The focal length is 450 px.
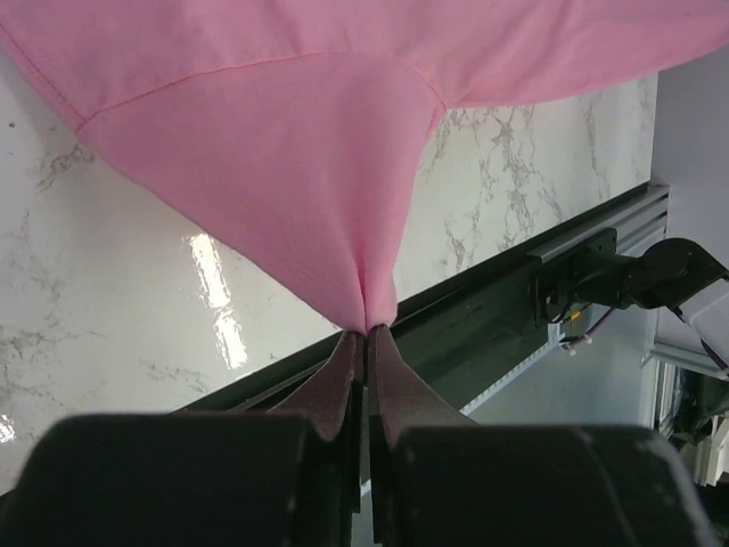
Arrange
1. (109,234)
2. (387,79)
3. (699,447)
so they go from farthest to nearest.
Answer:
(699,447)
(387,79)
(109,234)

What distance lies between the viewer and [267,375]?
1.009ft

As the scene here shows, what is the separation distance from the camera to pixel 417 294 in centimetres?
38.9

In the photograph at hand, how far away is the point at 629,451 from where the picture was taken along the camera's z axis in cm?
3.2

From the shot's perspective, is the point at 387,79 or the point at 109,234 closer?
the point at 109,234

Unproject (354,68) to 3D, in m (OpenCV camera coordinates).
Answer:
(-0.010, -0.132, 0.283)

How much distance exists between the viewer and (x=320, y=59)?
27.1cm

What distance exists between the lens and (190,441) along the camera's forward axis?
0.107 feet

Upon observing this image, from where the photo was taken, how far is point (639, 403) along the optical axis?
83.6 cm

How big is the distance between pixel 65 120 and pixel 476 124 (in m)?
0.308

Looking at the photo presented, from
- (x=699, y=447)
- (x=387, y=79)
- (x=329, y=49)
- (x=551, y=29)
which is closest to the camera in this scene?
(x=329, y=49)

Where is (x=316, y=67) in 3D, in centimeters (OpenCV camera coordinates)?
(-3.3, -12.5, 26.8)

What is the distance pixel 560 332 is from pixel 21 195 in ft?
1.817

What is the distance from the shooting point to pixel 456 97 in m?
0.355

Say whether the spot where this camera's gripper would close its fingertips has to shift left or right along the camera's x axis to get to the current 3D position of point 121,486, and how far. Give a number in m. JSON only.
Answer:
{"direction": "left", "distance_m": 0.016}

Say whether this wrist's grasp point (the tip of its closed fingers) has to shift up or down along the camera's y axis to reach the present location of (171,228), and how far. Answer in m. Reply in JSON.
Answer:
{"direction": "up", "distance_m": 0.045}

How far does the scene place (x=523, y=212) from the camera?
46.8 centimetres

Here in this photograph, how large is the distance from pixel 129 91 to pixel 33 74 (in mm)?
38

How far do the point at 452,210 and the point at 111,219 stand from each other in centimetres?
26.8

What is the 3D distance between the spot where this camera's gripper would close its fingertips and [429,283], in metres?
0.253

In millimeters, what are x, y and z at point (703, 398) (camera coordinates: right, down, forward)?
(754, 278, 1000)

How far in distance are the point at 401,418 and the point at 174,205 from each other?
21.1 centimetres

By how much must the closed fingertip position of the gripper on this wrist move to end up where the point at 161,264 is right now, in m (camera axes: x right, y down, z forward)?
(-0.116, -0.025, 0.100)

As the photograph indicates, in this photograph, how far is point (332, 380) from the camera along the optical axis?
0.308 feet

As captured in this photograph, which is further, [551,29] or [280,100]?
[551,29]

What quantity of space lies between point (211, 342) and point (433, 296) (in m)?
0.202

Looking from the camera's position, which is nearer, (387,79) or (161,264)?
(161,264)
